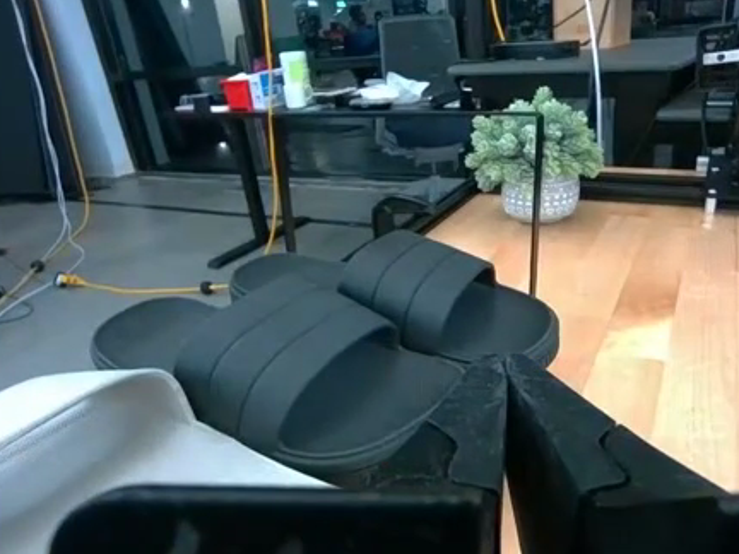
What depth does the camera see the spot at (589, 298) at?
about 48 centimeters

Looking from the camera, how much further away is the black slides near (336, 354) than the spot at (327, 483)?
about 4 centimeters

Judge whether the spot at (91, 24) lies more than 1000 centimeters away from the camera.
no

Is it more than 500 centimeters from the camera to the spot at (28, 339)?
no

Range to the spot at (141, 125)?
about 507 centimeters

Farther one, the spot at (81, 23) or the spot at (218, 267)?
the spot at (81, 23)

